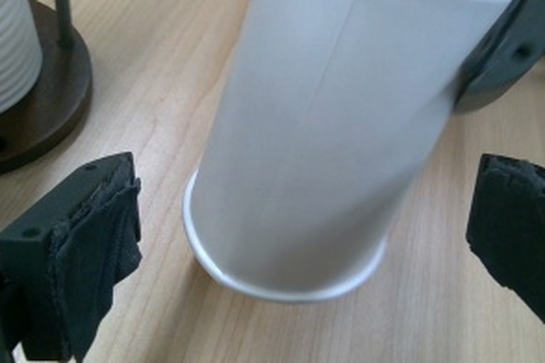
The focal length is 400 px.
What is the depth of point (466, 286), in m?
0.202
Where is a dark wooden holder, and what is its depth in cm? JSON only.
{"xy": [45, 86], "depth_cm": 18.4}
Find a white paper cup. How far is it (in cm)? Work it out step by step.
Position in the image: (316, 132)
Endpoints: (233, 58), (427, 156)
Span in the image = sqrt((427 - 233)^2 + (156 - 58)^2) = 217 px
Real span: about 5.4 cm
Distance = focal length * real span / span in the image = 400 * 5.4 / 217 = 10.0 cm
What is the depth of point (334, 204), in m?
0.102
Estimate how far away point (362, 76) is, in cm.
8.4
